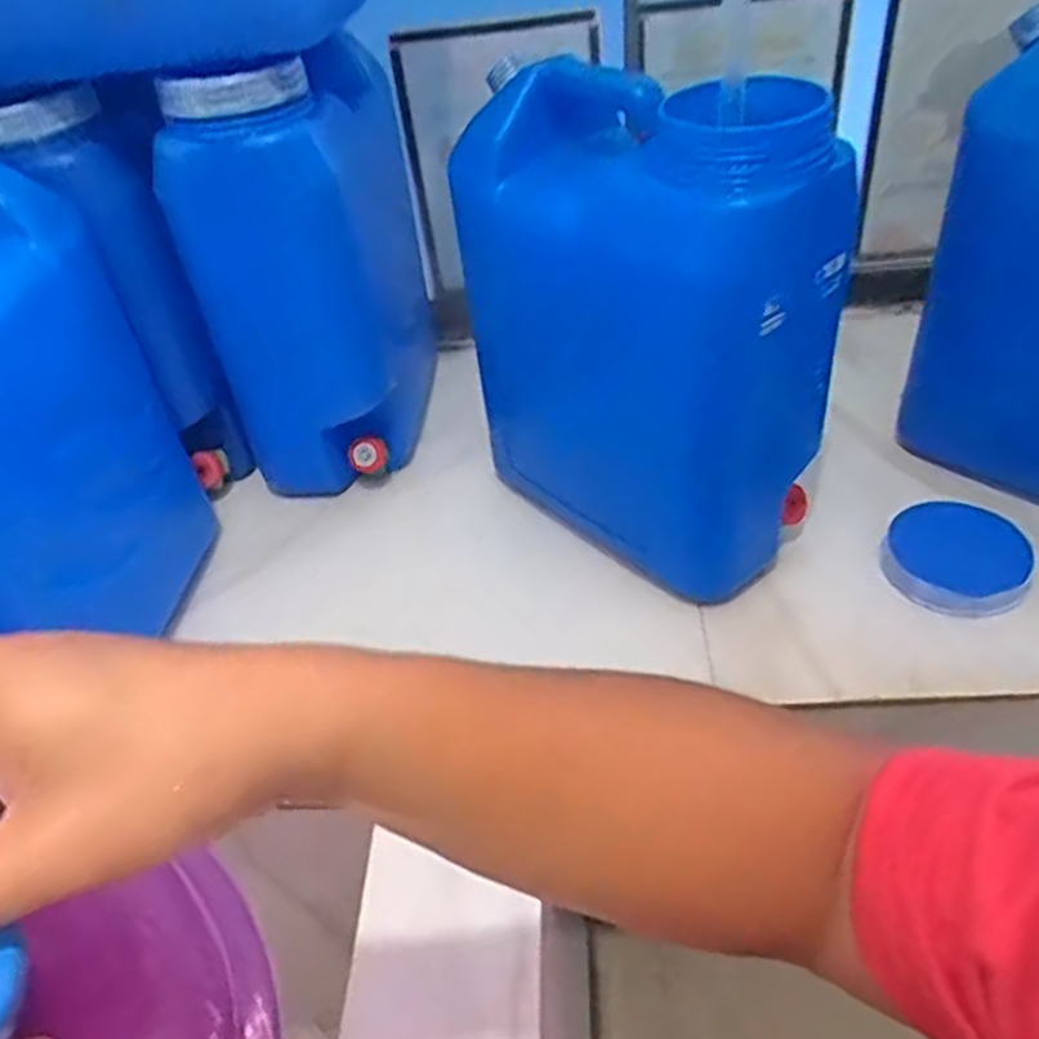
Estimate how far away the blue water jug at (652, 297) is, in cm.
73.4
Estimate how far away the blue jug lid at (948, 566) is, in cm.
77.3
